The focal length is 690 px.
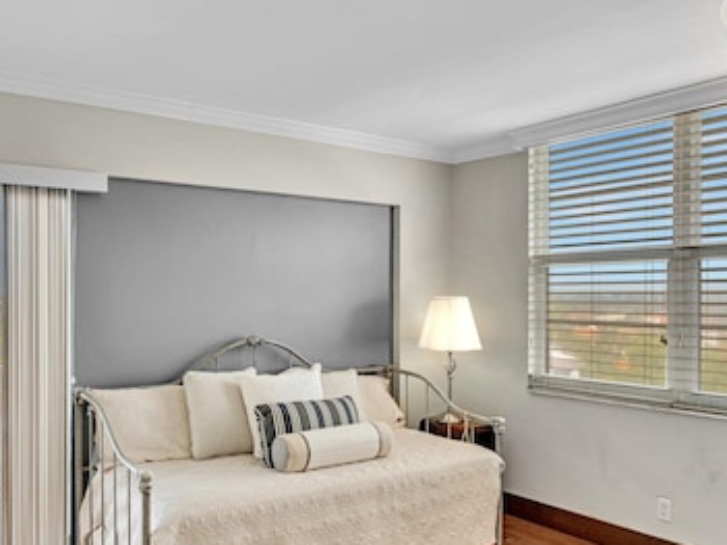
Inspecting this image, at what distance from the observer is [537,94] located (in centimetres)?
356

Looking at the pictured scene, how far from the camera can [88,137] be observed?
11.0ft

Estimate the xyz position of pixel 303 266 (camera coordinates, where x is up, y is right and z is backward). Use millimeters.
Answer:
(32, -372, -4174)

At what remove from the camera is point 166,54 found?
2908mm

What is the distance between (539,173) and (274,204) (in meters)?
1.64

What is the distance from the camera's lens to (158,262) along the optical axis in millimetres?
3608

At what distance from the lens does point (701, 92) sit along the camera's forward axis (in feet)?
11.3

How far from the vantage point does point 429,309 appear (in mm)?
4278

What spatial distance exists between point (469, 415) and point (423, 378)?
48 cm

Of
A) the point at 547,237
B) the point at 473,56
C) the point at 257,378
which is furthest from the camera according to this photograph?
the point at 547,237

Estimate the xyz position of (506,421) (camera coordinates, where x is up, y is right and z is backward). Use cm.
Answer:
(-96, 91, -439)

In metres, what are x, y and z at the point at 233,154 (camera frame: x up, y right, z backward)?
(0.65, -0.73, -3.84)

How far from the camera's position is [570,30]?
2741 mm

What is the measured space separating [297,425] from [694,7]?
234cm

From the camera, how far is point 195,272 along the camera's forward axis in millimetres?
3735

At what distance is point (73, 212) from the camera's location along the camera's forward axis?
3.32 meters

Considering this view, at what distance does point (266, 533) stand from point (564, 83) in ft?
8.13

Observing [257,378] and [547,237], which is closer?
[257,378]

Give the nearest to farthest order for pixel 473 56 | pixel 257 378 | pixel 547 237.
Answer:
1. pixel 473 56
2. pixel 257 378
3. pixel 547 237

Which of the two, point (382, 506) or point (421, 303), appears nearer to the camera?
point (382, 506)

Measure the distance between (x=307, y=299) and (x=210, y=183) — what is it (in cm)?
93

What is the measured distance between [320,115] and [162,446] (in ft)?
6.48

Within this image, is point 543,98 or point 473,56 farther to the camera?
point 543,98
